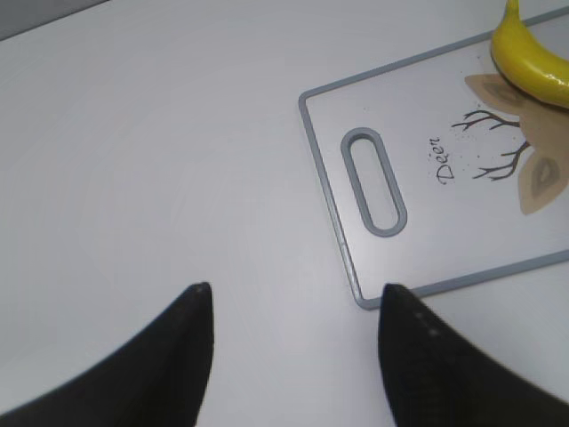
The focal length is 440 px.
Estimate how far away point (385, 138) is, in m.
0.419
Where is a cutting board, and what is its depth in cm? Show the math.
Position in the image: (441, 162)
Endpoints: (419, 55), (482, 282)
Span in the image = √((482 - 419)² + (282 - 55)²) = 236 px
True span ≈ 22.2 cm
Depth = focal length × true span / span in the image = 440 × 22.2 / 236 = 41.4 cm
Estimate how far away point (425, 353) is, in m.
0.084
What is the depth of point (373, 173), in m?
0.417
